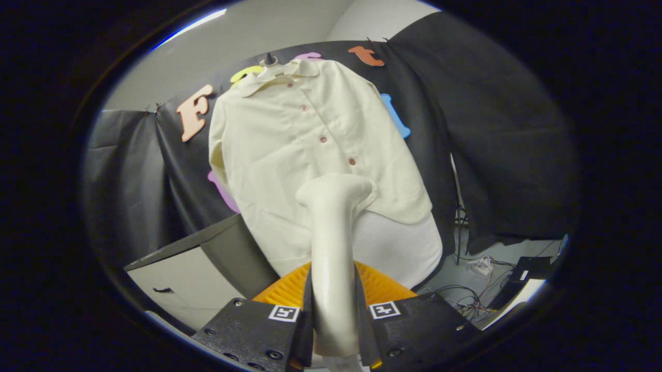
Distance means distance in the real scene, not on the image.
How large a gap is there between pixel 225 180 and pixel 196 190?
52.7 cm

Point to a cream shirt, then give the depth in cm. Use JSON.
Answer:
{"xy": [310, 150], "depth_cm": 33.9}

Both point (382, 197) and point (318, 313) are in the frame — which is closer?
point (318, 313)

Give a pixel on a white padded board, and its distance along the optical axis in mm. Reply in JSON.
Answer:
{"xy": [397, 248], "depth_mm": 354}

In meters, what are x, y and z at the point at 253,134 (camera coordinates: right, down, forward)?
(-0.178, -0.148, 0.321)

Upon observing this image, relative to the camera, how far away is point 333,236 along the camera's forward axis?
0.127 metres

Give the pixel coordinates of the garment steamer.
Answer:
(333,228)

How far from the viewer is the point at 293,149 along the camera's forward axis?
33.2 centimetres

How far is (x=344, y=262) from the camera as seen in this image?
0.114 meters

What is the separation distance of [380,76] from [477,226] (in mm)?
1285

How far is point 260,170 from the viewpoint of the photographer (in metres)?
0.320

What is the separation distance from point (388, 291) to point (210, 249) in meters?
0.236

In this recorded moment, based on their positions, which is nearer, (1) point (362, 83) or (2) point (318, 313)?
(2) point (318, 313)

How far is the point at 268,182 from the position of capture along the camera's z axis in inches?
12.62

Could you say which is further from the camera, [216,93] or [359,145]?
[216,93]

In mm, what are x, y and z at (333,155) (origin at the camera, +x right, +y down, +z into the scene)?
(-3, -89, 346)

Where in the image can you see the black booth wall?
(492, 134)

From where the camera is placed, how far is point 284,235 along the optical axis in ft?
1.034

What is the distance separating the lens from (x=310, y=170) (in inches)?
13.26

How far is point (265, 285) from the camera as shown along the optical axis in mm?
255

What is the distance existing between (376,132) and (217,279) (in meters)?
0.464
